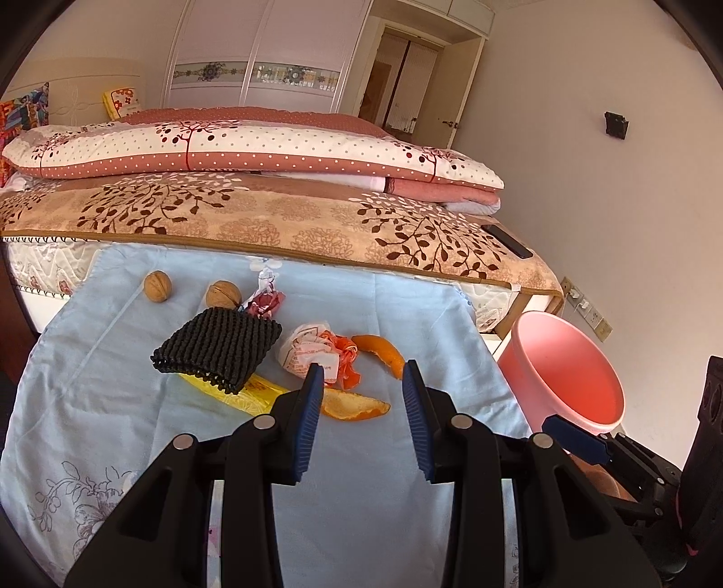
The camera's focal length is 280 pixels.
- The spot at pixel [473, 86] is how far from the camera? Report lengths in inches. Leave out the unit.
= 76.2
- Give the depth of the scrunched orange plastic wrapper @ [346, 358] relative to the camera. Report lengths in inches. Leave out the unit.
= 8.6
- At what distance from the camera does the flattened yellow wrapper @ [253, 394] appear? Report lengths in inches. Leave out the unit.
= 7.0
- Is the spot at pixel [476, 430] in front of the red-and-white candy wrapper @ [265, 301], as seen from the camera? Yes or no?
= yes
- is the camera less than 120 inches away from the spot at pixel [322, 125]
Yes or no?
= yes
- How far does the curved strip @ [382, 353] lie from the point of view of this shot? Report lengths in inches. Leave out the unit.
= 10.4
